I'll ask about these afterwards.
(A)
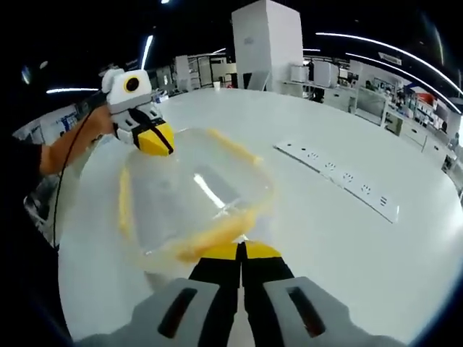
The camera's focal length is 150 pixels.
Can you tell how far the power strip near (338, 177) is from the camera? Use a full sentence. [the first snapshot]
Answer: Seen from the camera, the power strip near (338, 177) lies at a depth of 236 mm.
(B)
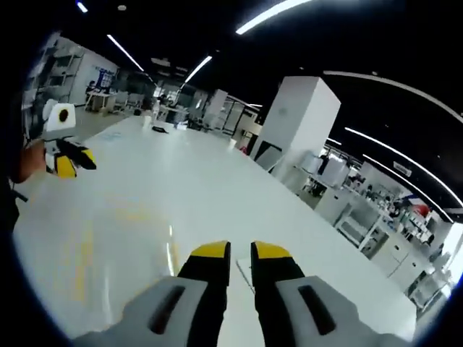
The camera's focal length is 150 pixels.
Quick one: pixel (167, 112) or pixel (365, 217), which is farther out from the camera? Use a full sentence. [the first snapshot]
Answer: In terms of distance to the camera, between pixel (365, 217) and pixel (167, 112) the larger belongs to pixel (167, 112).
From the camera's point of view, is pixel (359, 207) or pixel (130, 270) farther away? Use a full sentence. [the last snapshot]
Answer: In terms of distance to the camera, between pixel (130, 270) and pixel (359, 207) the larger belongs to pixel (359, 207).
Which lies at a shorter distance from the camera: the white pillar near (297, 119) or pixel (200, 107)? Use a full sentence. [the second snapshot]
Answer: Comparing how far the white pillar near (297, 119) and pixel (200, 107) are from the camera, the nearer is the white pillar near (297, 119).
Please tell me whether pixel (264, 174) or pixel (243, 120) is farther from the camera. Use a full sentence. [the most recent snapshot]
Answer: Between pixel (264, 174) and pixel (243, 120), the object deeper in the scene is pixel (243, 120).
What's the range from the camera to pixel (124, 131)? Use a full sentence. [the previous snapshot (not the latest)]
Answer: Looking through the camera, pixel (124, 131) is about 156 mm away.
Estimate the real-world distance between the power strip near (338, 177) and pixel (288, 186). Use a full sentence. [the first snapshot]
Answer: A straight line from the power strip near (338, 177) to pixel (288, 186) would be 103 mm long.
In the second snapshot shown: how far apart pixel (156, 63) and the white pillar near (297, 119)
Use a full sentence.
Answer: The Euclidean distance from pixel (156, 63) to the white pillar near (297, 119) measures 6353 mm.
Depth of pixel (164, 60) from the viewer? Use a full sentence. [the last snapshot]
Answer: From the lens, pixel (164, 60) is about 4071 mm away.
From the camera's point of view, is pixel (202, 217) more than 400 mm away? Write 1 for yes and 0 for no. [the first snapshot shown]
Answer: 0
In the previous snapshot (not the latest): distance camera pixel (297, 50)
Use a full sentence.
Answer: The range from the camera to pixel (297, 50) is 2244 mm.
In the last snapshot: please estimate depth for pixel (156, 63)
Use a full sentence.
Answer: From where the picture was taken, pixel (156, 63) is about 4531 mm away.
